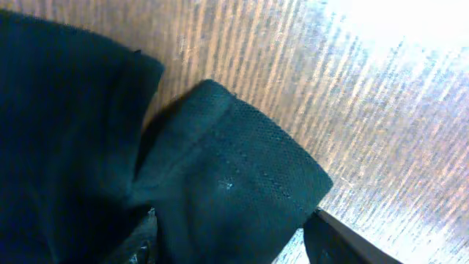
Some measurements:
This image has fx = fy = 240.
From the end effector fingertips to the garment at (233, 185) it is 1.9 centimeters.
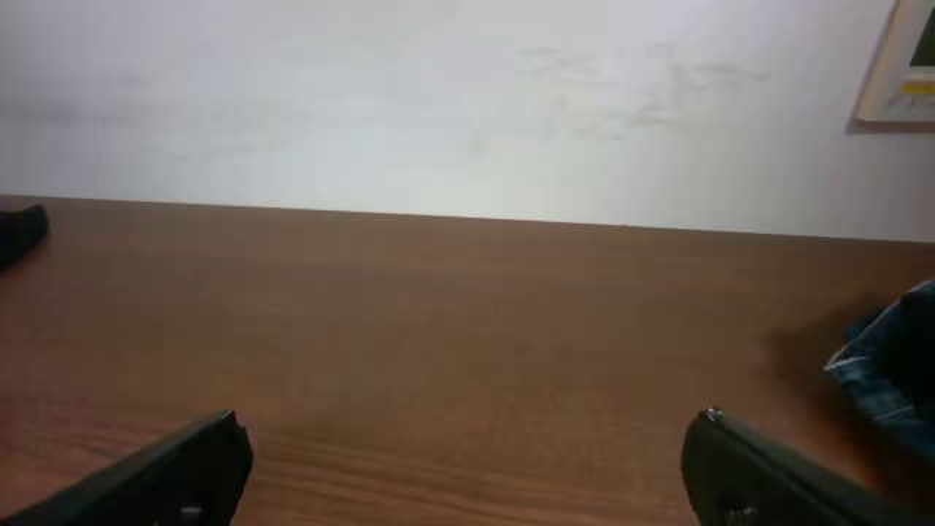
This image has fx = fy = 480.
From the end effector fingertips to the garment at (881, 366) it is 34.4 centimeters.
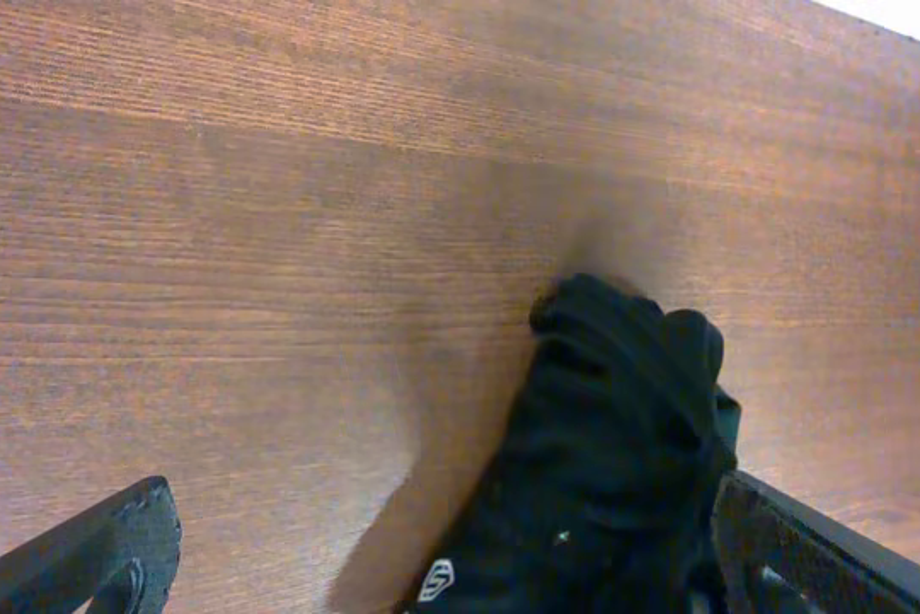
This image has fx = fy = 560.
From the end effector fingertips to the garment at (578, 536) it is 23.1 centimeters.
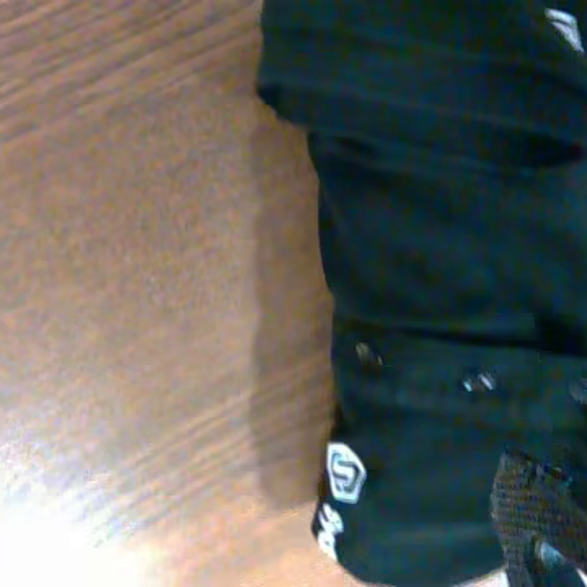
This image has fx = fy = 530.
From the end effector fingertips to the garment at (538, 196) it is 13.7 centimeters.
